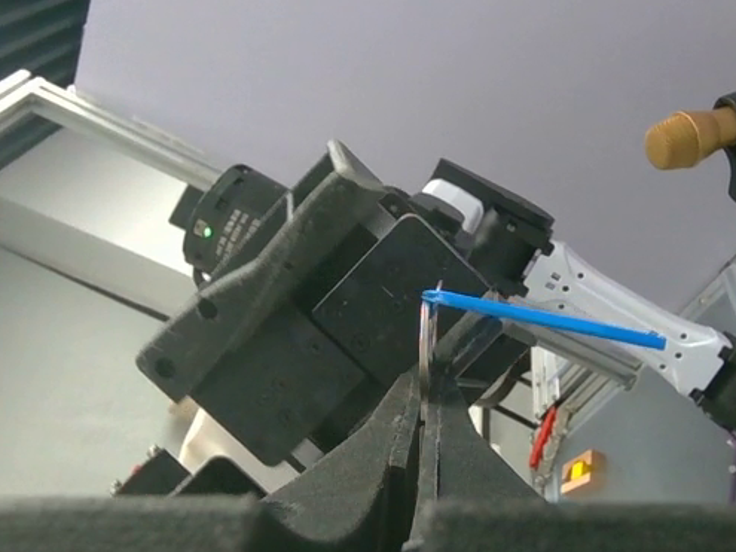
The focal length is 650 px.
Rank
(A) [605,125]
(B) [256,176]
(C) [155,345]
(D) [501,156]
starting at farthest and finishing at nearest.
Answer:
(D) [501,156] > (A) [605,125] > (B) [256,176] > (C) [155,345]

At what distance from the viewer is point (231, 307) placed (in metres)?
0.196

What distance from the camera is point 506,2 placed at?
70.1 cm

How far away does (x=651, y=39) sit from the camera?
0.688m

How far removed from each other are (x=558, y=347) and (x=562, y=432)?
0.230m

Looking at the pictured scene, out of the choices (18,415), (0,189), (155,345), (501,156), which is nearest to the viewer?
(155,345)

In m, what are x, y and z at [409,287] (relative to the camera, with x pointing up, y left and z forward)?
(-0.004, -0.014, 0.213)

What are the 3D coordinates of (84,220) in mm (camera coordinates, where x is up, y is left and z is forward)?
(262, 1359, 3337)

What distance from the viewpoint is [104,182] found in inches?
140.29

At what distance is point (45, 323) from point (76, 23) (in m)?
1.544

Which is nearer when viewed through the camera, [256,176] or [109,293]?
[256,176]

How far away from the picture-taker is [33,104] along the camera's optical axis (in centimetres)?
84.5

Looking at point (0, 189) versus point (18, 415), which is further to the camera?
point (0, 189)

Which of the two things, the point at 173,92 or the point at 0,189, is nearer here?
the point at 173,92

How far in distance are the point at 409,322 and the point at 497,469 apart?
0.130m

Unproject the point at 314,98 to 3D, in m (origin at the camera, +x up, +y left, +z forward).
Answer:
(0.216, 0.062, 0.814)

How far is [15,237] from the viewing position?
11.063ft

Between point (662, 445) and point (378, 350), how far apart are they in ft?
2.427

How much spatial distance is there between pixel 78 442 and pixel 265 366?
292.3 cm

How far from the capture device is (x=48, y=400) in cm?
290.3

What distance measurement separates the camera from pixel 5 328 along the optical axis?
3.067 metres

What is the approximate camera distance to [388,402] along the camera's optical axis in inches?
4.70

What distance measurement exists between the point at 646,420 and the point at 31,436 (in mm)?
2614
